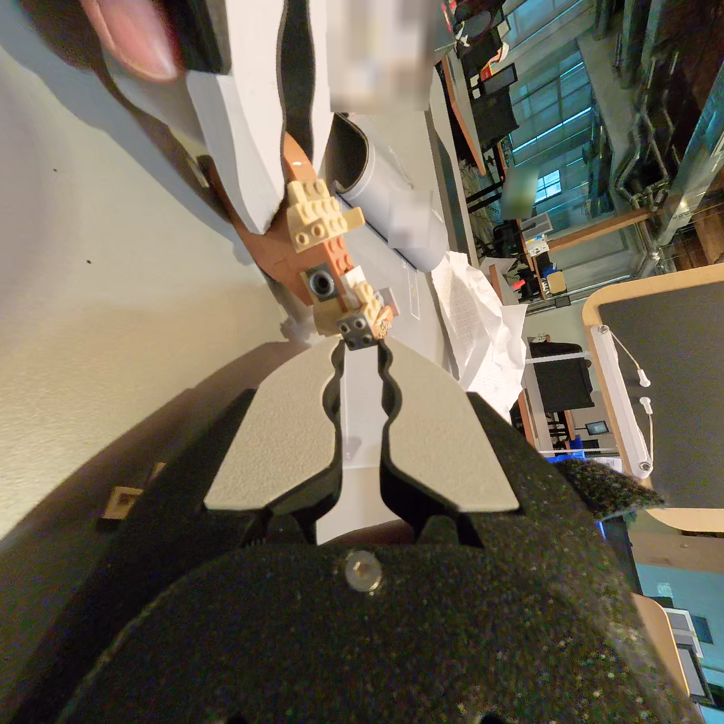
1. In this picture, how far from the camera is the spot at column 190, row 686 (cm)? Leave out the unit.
3.8
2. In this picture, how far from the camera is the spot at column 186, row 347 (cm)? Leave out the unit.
11.3
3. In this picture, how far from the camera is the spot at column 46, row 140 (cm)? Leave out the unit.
9.3
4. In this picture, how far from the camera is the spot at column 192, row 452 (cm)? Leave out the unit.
7.4
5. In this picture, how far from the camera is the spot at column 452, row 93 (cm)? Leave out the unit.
189.8
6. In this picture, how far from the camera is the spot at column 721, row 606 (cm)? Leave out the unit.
470.0
